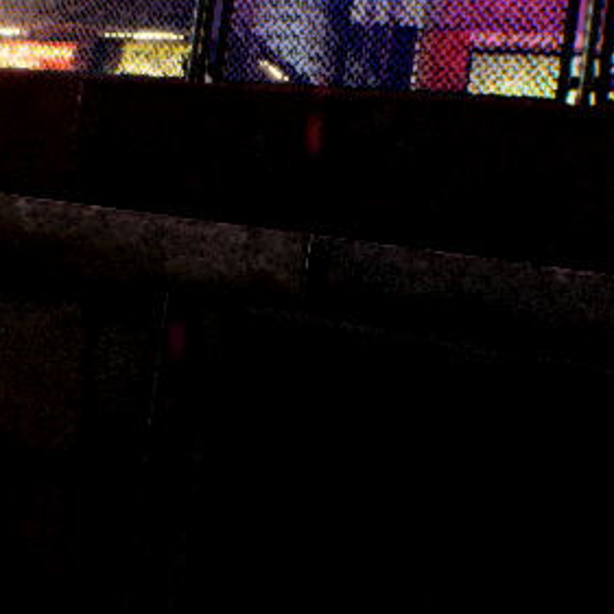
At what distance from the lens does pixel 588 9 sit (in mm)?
3632

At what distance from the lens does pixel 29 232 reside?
12.2ft

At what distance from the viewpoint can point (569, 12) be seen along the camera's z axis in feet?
12.6

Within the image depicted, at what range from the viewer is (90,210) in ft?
11.9
